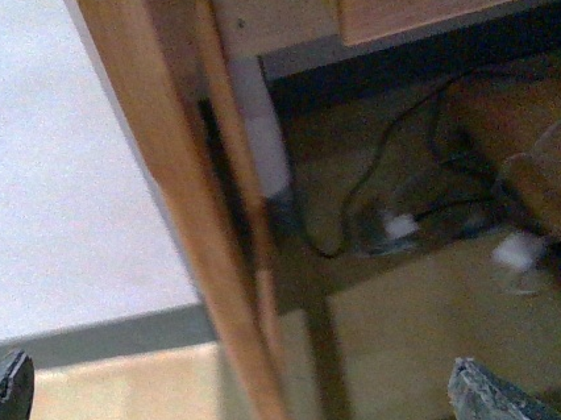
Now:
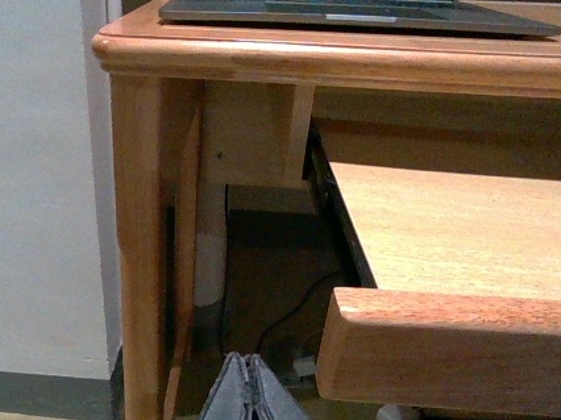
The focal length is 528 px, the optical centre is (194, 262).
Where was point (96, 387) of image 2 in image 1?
[187, 312]
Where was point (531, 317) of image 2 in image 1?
out of view
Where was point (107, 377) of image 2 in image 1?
[194, 300]
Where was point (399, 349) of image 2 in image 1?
moved
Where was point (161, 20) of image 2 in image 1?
out of view
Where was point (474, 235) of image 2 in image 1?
out of view
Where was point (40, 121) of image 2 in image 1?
[27, 56]
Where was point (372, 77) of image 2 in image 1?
out of view
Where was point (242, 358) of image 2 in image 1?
on the gripper
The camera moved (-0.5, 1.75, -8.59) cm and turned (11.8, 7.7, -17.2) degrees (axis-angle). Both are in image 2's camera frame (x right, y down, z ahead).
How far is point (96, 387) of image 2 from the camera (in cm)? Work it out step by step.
In image 1: (187, 312)
Lens distortion: small
Corrected for the turn = (187, 312) rotated by (-11.8, -7.7, 17.2) degrees = (82, 410)
Parallax in y = 410 - 387 = 23 px
Pixels from centre = 410 - 262 = 148 px
Depth = (focal length * move down - pixels from centre * move ahead) / parallax = (528 * 1.75 - 148 * (-8.59)) / 23 = (924 - (-1271.32)) / 23 = 2195.32 / 23 = 95.4 cm
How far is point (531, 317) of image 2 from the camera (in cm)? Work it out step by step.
In image 1: out of view, so can't triangulate
Estimated depth ≈ 20.4 cm
